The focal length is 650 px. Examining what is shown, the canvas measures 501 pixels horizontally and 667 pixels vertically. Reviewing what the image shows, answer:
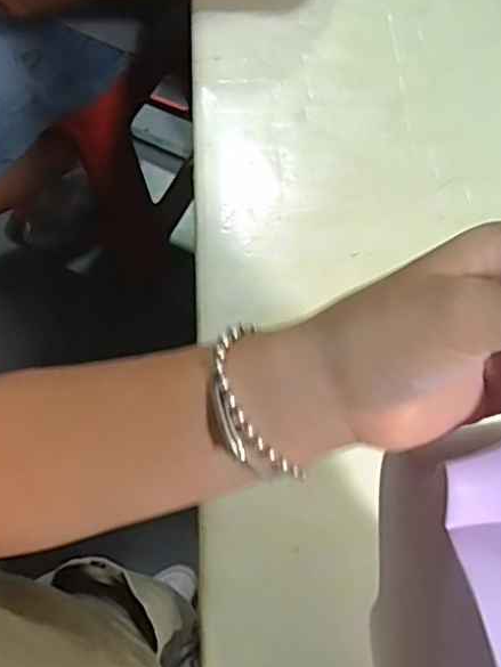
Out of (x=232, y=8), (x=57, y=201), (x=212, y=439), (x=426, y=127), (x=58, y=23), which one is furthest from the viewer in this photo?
(x=57, y=201)

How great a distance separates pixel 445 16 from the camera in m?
0.654

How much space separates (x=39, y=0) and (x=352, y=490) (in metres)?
0.587

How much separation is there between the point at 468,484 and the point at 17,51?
2.839 feet

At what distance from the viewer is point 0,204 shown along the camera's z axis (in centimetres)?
96.5

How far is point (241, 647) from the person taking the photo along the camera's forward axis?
0.444 meters

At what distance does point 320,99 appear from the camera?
62.9 cm

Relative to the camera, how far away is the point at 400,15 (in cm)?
66.1

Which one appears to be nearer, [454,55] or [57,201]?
[454,55]

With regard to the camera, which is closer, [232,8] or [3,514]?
[3,514]

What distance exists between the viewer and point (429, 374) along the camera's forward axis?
18.8 cm

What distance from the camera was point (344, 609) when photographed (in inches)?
17.40

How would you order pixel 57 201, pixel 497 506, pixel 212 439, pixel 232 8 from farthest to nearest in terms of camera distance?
1. pixel 57 201
2. pixel 232 8
3. pixel 212 439
4. pixel 497 506

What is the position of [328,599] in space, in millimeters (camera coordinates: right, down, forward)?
(54, 184, 448)

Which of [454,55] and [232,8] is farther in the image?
[232,8]

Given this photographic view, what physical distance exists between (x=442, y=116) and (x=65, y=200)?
820 mm

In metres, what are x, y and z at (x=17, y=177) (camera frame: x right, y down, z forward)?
(-0.329, -0.221, 0.947)

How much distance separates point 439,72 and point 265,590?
502 mm

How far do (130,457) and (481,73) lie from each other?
54.9 cm

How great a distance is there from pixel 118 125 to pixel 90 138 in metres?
0.059

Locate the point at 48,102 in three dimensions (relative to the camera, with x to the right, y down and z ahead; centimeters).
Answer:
(-27.6, -31.7, 91.5)

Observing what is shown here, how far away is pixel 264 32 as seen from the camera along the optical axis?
65.8 cm

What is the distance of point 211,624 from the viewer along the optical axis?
45.3 cm
